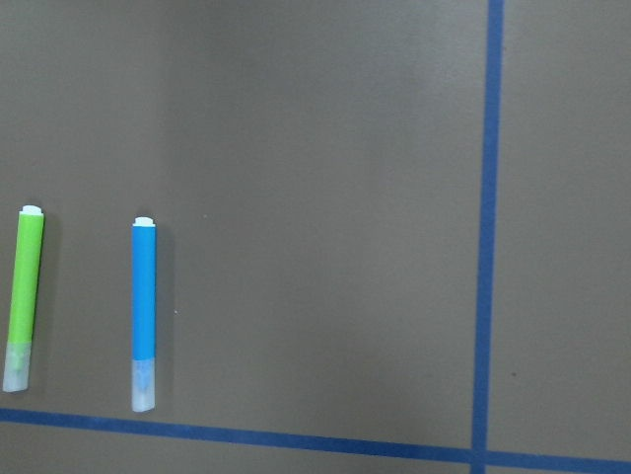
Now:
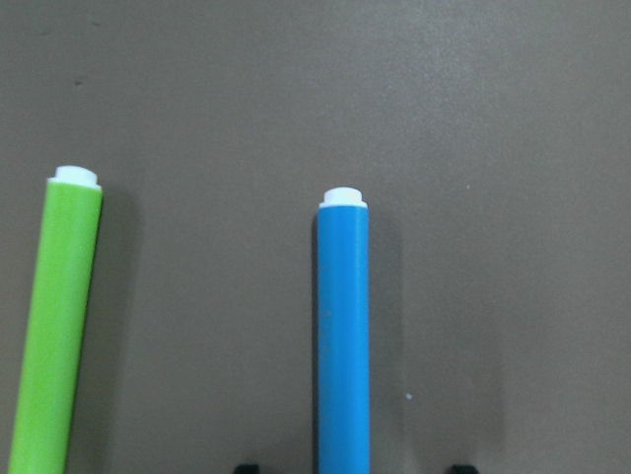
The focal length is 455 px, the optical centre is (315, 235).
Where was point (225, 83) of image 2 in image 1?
[98, 167]
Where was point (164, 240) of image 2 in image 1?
[72, 239]
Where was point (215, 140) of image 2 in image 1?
[93, 194]
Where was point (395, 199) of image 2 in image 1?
[173, 222]
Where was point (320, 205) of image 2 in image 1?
[133, 225]
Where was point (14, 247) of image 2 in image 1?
[10, 241]
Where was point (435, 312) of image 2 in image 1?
[189, 275]
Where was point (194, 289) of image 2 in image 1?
[85, 262]
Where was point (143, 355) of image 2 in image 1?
[64, 290]
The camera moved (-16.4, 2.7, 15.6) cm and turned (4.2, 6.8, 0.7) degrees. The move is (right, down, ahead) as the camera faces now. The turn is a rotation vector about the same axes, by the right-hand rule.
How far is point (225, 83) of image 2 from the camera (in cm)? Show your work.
Same point in image 1: (98, 167)
Lens distortion: small
Corrected for the turn = (98, 167) rotated by (-4.2, -6.8, -0.7) degrees = (29, 201)
Disparity in x = 29 - 225 = -196 px
Pixels from centre = 29 - 315 = -286 px
Depth = (focal length · move right - pixels from centre · move ahead) / disparity = (455 · (-16.4) - (-286) · 15.6) / (-196) = (-7462 - (-4461.6)) / (-196) = -3000.4 / (-196) = 15.3 cm
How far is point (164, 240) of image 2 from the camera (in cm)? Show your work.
Same point in image 1: (72, 239)
Lens distortion: small
Corrected for the turn = (72, 239) rotated by (-4.2, -6.8, -0.7) degrees = (-3, 278)
Disparity in x = -3 - 164 = -167 px
Pixels from centre = -3 - 315 = -318 px
Depth = (focal length · move right - pixels from centre · move ahead) / disparity = (455 · (-16.4) - (-318) · 15.6) / (-167) = (-7462 - (-4960.8)) / (-167) = -2501.2 / (-167) = 15.0 cm
